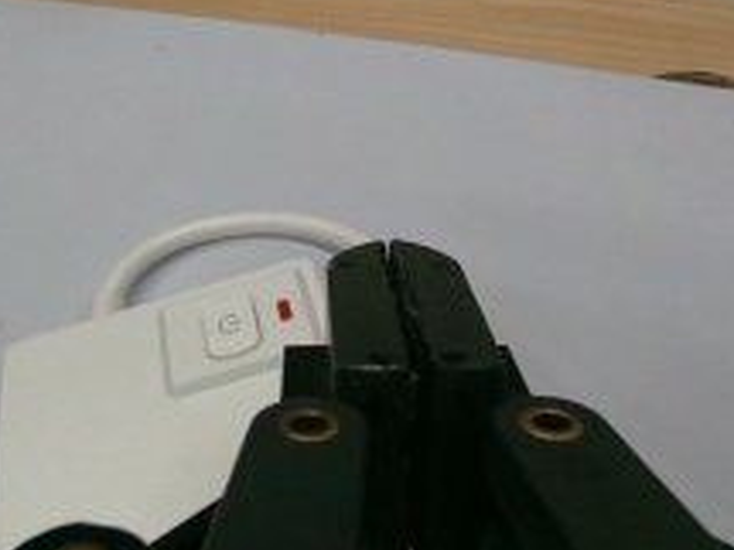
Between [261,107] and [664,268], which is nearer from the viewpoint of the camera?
[664,268]

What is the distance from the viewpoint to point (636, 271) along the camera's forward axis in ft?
0.689

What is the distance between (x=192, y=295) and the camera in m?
0.190

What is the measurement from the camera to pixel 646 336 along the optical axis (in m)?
0.196

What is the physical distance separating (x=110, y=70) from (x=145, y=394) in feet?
0.646

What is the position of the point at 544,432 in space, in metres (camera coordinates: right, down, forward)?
(0.016, 0.015, 0.071)

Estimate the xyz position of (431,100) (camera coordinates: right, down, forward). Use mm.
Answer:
(24, -64, 273)

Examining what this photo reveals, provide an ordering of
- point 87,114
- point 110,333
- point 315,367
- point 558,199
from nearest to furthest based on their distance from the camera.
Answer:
point 315,367 < point 110,333 < point 558,199 < point 87,114

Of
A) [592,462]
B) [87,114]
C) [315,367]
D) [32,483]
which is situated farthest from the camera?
[87,114]

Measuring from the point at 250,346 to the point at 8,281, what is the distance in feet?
0.367

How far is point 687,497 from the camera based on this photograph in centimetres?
16.8

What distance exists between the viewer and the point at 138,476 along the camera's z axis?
0.159m

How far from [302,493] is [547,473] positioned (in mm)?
21

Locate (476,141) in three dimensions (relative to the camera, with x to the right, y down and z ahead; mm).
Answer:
(37, -45, 255)

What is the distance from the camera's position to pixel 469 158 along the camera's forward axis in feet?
0.819

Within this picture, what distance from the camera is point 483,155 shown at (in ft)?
0.819

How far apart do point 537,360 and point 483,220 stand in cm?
5.3

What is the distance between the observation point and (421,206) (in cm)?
23.8

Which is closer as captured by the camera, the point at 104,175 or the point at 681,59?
the point at 104,175

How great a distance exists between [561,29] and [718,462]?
0.710ft

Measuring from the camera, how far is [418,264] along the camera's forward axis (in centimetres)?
9.6

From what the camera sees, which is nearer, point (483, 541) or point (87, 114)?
point (483, 541)
